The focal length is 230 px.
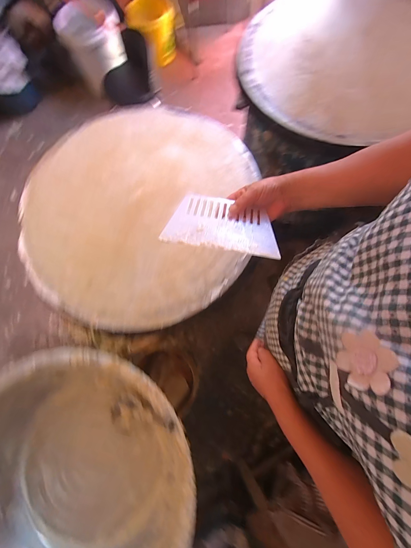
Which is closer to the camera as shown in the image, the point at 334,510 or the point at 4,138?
the point at 334,510

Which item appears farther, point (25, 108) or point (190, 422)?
point (25, 108)

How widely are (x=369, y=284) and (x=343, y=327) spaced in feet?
0.152

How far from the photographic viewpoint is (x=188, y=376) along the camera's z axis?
3.083 feet

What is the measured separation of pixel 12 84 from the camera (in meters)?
1.460

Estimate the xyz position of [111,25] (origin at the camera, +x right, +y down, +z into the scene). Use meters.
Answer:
(-0.548, -1.445, 1.356)

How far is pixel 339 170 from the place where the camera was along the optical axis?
34.7 cm

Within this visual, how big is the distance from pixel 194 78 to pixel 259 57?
1.280 metres

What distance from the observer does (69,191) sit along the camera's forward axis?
57.0 centimetres

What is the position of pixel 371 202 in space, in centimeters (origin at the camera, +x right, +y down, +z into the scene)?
(25.0, -10.7, 35.1)

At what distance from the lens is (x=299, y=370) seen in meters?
0.283

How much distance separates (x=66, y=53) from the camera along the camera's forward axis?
1518 millimetres

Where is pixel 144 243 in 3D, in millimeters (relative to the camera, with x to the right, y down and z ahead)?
(-148, -74, 567)

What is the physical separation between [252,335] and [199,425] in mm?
477

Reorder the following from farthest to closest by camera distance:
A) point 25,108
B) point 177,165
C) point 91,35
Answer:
1. point 25,108
2. point 91,35
3. point 177,165

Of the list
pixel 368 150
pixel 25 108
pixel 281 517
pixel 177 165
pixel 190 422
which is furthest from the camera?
pixel 25 108

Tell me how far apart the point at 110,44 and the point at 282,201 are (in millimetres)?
1799

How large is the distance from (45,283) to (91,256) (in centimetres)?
11.9

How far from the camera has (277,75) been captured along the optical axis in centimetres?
67.7

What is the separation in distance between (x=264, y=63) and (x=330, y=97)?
0.744 feet

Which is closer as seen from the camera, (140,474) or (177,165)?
(177,165)

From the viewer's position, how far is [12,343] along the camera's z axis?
1233 mm

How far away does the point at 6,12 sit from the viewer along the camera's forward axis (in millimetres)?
1293
